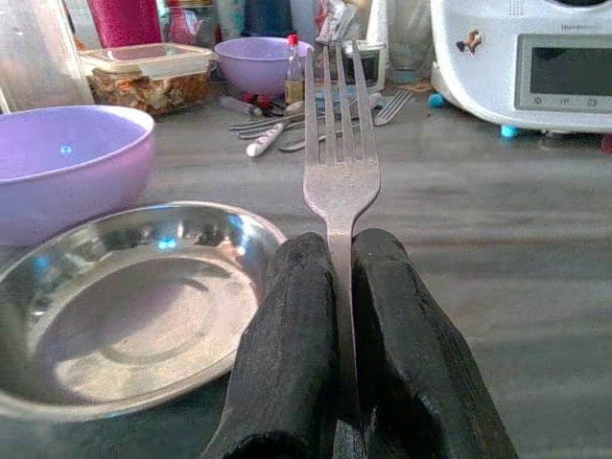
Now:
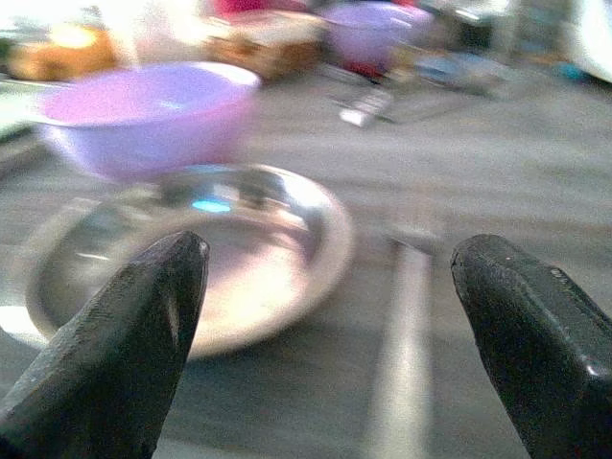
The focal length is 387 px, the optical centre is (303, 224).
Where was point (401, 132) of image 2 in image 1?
[296, 161]
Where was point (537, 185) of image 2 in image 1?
[412, 204]
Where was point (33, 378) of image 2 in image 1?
on the gripper
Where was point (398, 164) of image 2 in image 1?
[296, 193]
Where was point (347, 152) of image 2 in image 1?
[248, 184]
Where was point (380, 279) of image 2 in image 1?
hidden
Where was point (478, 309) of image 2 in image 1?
on the gripper
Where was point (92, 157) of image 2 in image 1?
out of view
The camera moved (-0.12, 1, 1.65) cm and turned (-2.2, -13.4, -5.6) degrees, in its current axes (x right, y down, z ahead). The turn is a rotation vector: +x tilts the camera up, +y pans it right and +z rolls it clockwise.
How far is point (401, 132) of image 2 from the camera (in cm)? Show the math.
Same point in image 1: (296, 161)
Lens distortion: small
Without the rotation = (296, 161) rotated by (2.2, 13.4, 5.6) degrees = (395, 148)
Shift in y = 148 - 132 = 16 px
Pixels from centre = 148 - 224 = -76 px
Depth = (focal length * move down - pixels from centre * move ahead) / shift = (387 * 1 - (-76) * 1.65) / 16 = (387 - (-125.4)) / 16 = 512.4 / 16 = 32.0 cm
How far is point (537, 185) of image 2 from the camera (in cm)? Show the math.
Same point in image 1: (412, 204)
Lens distortion: small
Without the rotation = (412, 204) rotated by (2.2, 13.4, 5.6) degrees = (521, 203)
Shift in y = 203 - 185 = 18 px
Pixels from centre = 203 - 224 = -21 px
Depth = (focal length * move down - pixels from centre * move ahead) / shift = (387 * 1 - (-21) * 1.65) / 18 = (387 - (-34.65)) / 18 = 421.65 / 18 = 23.4 cm
